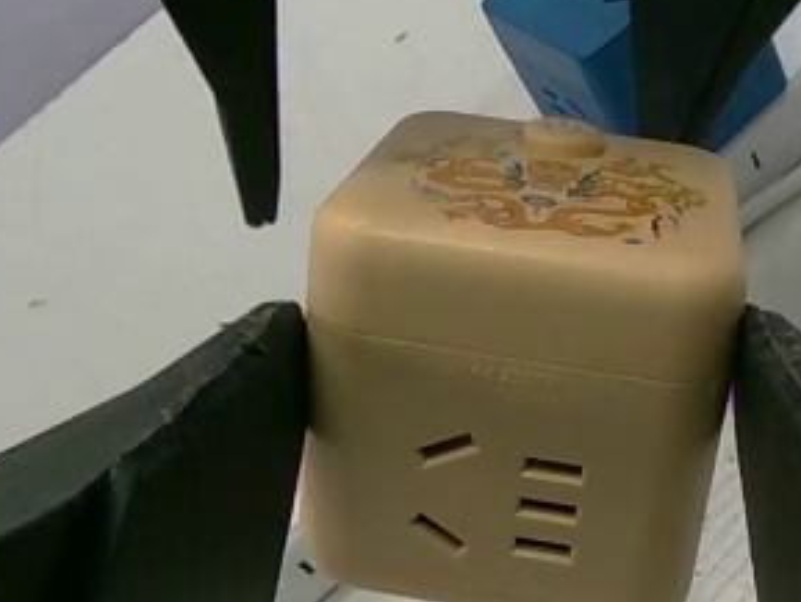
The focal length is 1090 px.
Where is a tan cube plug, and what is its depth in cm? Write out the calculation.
Position in the image: (522, 298)
Endpoints: (311, 331), (724, 398)
Size in the image = √((724 − 311)² + (398 − 331)²) = 418 px
Real size ≈ 5.4 cm
Depth = focal length × real size ÷ size in the image = 1090 × 5.4 ÷ 418 = 14.1 cm
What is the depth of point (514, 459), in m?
0.14
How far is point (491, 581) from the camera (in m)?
0.15
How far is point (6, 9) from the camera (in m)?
0.64
